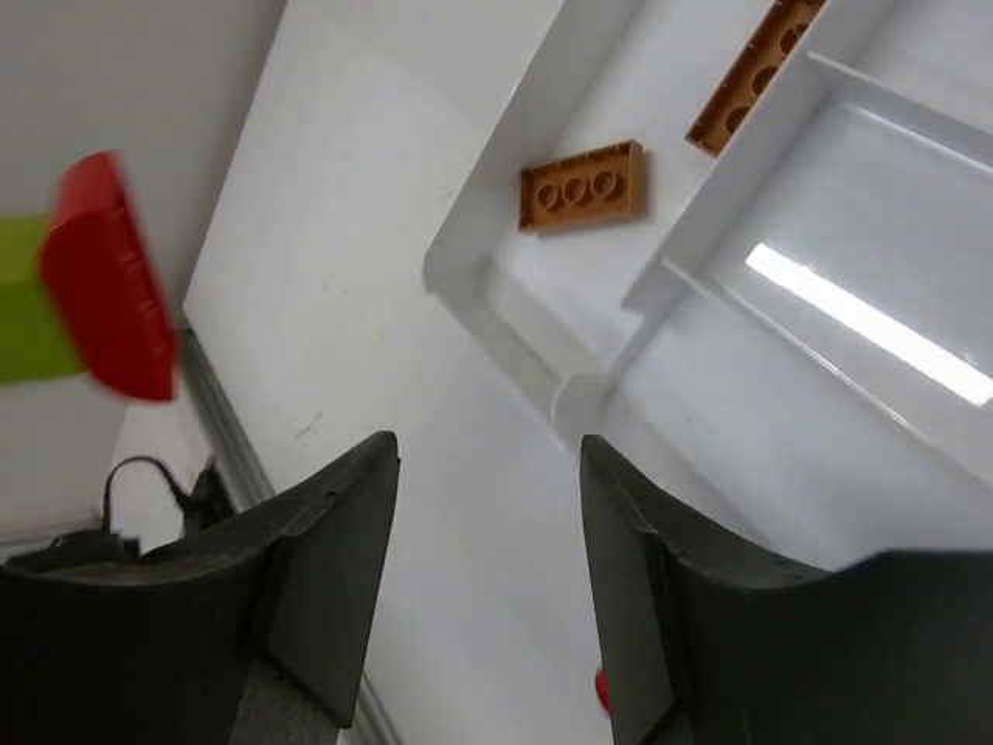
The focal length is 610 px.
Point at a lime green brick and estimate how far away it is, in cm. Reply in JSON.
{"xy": [36, 348], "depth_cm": 15.2}
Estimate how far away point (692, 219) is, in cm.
22.1
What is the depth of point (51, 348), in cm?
15.3
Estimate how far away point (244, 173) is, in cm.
54.3
